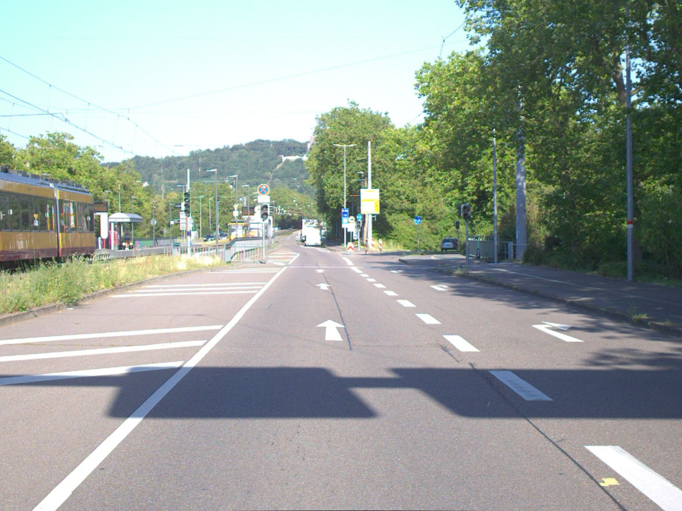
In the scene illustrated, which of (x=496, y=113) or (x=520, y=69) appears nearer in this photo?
(x=520, y=69)

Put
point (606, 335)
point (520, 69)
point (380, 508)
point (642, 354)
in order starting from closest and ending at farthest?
point (380, 508) → point (642, 354) → point (606, 335) → point (520, 69)

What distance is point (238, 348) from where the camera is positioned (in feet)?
64.4

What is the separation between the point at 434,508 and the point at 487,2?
167 ft

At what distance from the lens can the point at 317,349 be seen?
19715 millimetres

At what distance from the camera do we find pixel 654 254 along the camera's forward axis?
46.4m

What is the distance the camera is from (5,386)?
14.2 m

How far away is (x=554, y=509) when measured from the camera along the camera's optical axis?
8.15 metres

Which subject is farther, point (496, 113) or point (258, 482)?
point (496, 113)

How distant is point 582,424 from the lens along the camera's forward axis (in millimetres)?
11961

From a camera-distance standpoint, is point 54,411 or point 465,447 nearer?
point 465,447

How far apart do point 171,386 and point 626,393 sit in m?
4.50

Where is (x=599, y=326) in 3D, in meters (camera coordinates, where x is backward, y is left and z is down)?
(-25.78, -4.55, 1.25)

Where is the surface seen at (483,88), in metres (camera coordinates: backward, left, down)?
(-47.30, -4.61, -5.38)

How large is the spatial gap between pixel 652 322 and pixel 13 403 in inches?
593

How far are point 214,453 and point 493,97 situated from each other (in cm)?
3859

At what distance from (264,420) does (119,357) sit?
6.31 metres

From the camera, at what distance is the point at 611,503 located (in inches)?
327

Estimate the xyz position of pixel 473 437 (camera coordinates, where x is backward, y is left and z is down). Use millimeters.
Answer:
(-11011, -999, 1360)

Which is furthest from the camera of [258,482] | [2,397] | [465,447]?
[2,397]

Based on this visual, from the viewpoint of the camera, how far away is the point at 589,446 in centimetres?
1073

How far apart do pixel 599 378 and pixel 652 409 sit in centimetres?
305

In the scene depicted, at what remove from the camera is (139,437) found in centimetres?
1076
